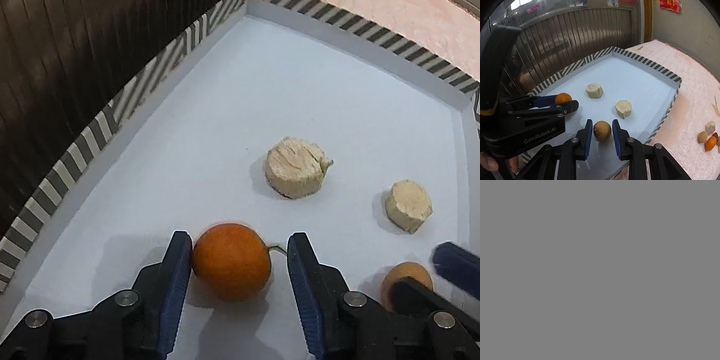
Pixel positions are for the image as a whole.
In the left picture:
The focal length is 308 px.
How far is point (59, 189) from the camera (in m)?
0.118
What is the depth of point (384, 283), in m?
0.126
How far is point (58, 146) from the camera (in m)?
0.321
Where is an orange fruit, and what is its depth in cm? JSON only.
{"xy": [231, 261], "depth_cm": 10.6}
